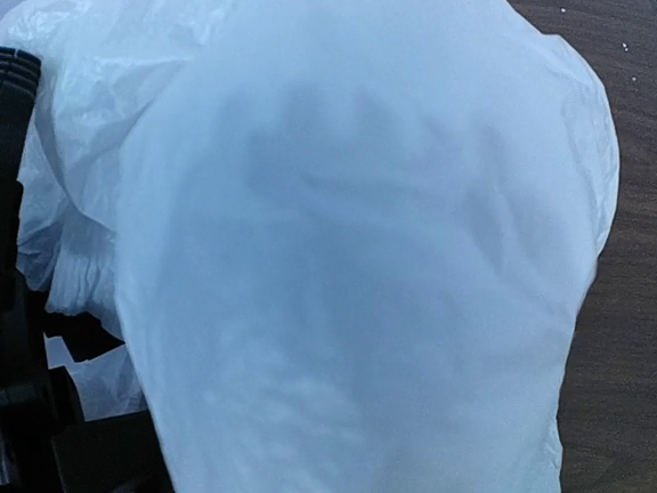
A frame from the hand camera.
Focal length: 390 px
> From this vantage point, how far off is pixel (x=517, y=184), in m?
0.177
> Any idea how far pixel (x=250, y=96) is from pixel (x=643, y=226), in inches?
9.3
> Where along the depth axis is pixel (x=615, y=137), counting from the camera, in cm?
19.7
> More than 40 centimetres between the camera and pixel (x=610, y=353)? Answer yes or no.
No.
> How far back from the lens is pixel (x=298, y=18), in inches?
7.7
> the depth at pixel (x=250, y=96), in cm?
18.4
